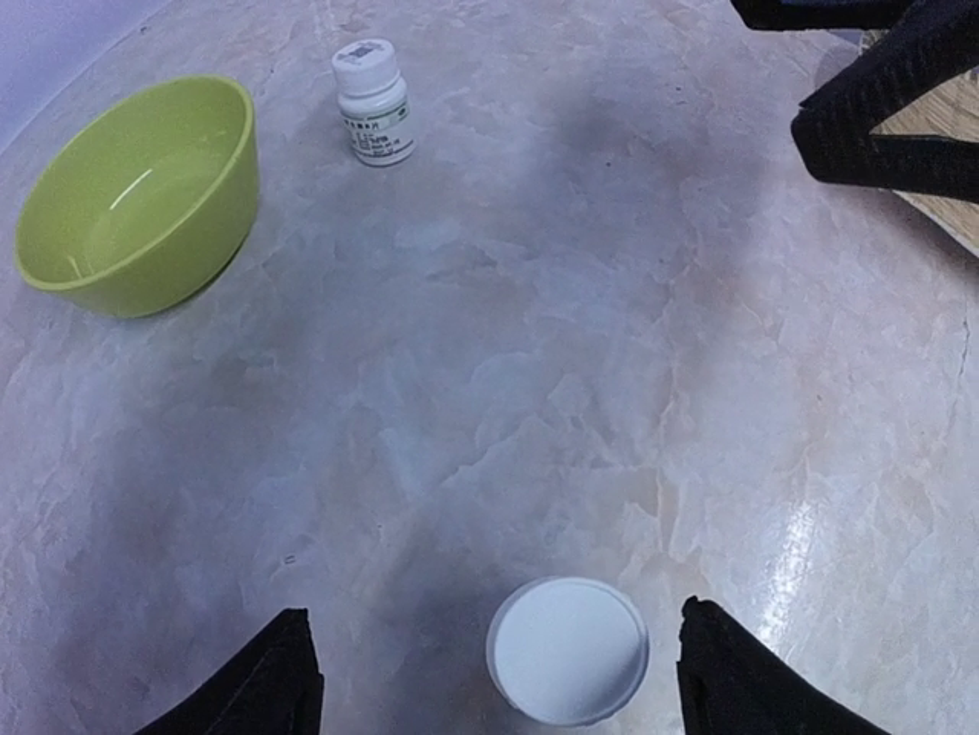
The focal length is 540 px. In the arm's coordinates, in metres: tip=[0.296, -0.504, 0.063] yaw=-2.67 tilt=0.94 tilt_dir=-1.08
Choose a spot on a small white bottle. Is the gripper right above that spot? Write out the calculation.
Small white bottle: at (568, 650)
Spot straight below the gripper: (498, 635)
Error right in the picture ≈ 0.013 m
Error up in the picture ≈ -0.003 m
Picture right, in the arm's axes = (cos(yaw), sin(yaw)) = (cos(-2.67), sin(-2.67)) = (-0.891, -0.454)
Picture up, in the arm's axes = (-sin(yaw), cos(yaw)) = (0.454, -0.891)
Move = error right × picture right + error up × picture up = 0.013 × (-0.891, -0.454) + (-0.003) × (0.454, -0.891) = (-0.013, -0.003) m
Goal = tip + move = (0.296, -0.504) + (-0.013, -0.003) = (0.283, -0.507) m
Length of the move = √((-0.013)² + (-0.003)²) = 0.013 m
Lined up (within 0.02 m)? 0.013 < 0.02, so yes
